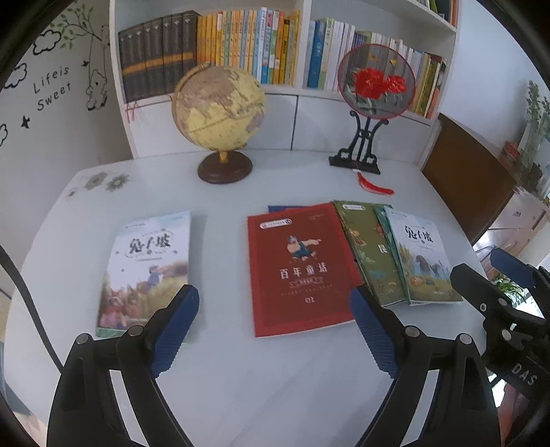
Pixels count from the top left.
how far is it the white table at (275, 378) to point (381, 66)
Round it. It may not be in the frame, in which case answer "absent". ~0.64 m.
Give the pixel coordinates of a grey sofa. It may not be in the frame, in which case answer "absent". absent
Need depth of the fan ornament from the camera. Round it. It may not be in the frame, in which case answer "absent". ~0.37 m.
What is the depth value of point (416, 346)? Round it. ~0.06 m.
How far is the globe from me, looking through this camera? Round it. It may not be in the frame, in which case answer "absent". ~0.32 m.
